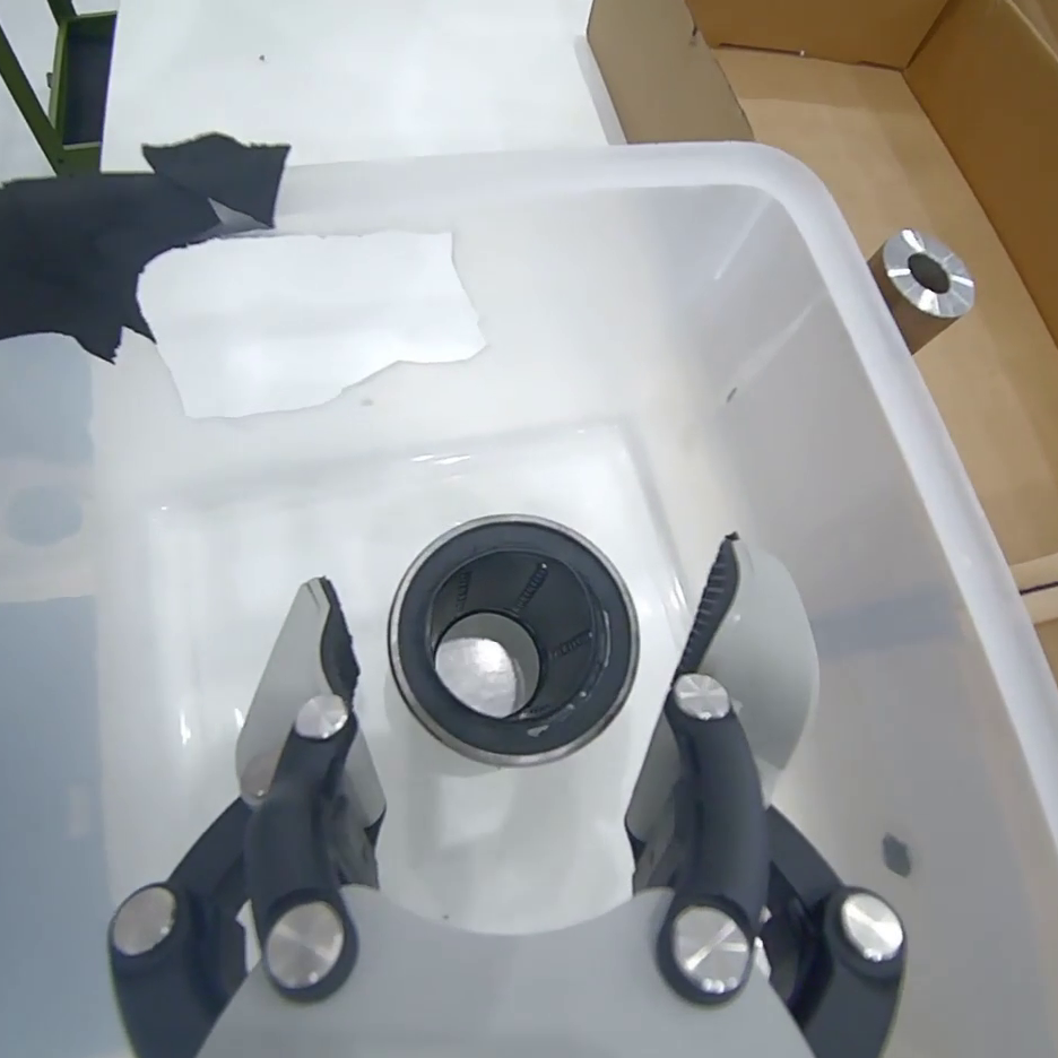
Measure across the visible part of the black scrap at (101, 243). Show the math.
True span ≈ 3.0 cm
Opposite edges: (85, 174), (122, 331)
Span in pixels = sqrt((122 - 85)^2 + (331 - 174)^2) = 161 px
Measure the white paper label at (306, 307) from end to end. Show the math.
True span ≈ 6.9 cm
Opposite edges: (160, 353), (453, 262)
Span in pixels = sqrt((453 - 160)^2 + (353 - 262)^2) = 307 px
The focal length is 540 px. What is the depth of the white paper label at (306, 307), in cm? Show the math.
Distance = focal length * true span / span in pixels = 540 * 6.9 / 307 = 12.1 cm
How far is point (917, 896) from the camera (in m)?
0.12
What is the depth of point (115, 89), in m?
0.22
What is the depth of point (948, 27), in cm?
26.1
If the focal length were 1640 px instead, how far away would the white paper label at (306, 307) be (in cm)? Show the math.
Distance = focal length * true span / span in pixels = 1640 * 6.9 / 307 = 36.9 cm
